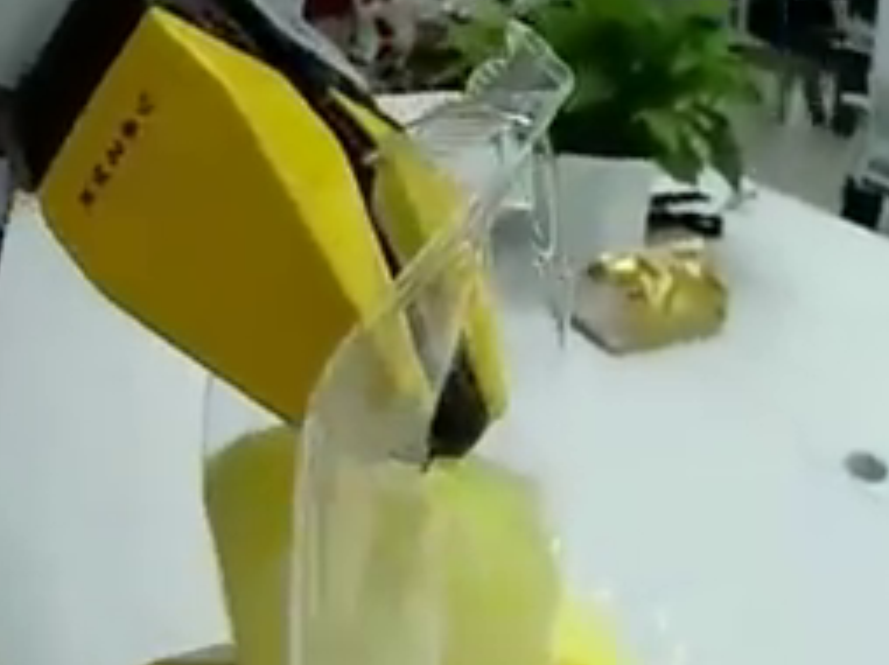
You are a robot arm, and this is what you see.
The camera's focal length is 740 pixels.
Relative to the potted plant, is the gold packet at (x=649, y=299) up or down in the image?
Down

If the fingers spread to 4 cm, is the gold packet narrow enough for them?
No

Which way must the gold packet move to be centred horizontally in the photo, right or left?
Left

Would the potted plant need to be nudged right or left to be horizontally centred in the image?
Left

